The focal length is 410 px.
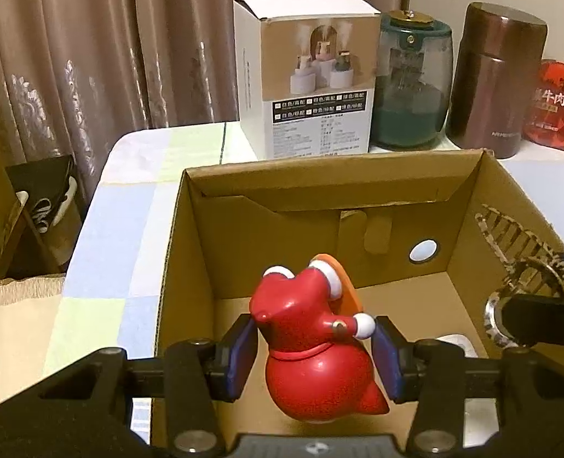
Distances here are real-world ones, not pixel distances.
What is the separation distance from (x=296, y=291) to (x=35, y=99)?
60.48 inches

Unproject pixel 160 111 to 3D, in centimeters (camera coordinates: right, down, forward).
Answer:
(-41.4, -39.4, 130.1)

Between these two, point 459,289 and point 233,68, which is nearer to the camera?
point 459,289

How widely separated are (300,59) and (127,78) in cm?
111.5

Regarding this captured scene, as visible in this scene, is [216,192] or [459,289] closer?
[216,192]

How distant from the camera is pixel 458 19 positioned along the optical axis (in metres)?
0.906

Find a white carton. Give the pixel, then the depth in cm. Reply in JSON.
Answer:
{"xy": [311, 75], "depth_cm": 40.0}

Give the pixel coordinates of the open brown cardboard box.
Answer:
[185,261]

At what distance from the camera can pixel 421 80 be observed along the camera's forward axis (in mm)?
434

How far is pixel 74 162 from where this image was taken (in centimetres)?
143.5

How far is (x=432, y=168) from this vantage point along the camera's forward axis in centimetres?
26.4

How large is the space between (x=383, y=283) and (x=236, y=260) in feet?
0.415

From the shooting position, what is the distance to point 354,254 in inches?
12.19

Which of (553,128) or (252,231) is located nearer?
(252,231)

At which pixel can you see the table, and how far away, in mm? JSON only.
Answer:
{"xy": [136, 184], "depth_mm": 462}

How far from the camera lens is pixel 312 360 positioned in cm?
14.0

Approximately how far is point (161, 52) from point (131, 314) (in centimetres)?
107.6

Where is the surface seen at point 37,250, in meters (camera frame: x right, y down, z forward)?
(-0.765, 0.069, 1.112)

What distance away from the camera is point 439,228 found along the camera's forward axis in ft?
1.006

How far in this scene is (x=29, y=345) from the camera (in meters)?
0.600
